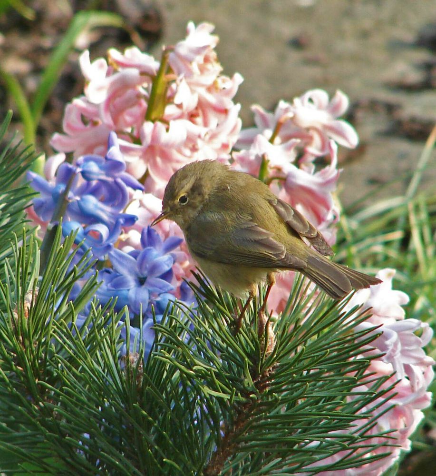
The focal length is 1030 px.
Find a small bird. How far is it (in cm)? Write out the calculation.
Pixel: (248, 232)
Opposite edges: (166, 186), (375, 283)
Apparent span = √((375 - 166)² + (283 - 186)²) = 230 px
Real span ≈ 10.2 cm
Distance = focal length × real span / apparent span = 1030 × 10.2 / 230 = 45.7 cm
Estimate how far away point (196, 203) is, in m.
0.488
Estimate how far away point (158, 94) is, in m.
0.450
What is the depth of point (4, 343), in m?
0.346
